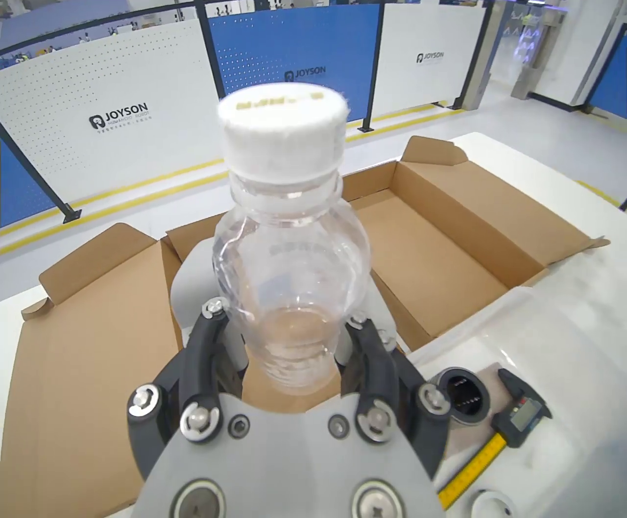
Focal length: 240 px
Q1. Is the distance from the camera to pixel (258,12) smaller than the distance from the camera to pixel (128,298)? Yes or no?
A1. No.

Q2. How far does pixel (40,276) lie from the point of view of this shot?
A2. About 0.32m.

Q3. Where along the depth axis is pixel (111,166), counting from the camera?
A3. About 1.84m.

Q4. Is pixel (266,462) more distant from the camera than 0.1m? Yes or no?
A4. No.

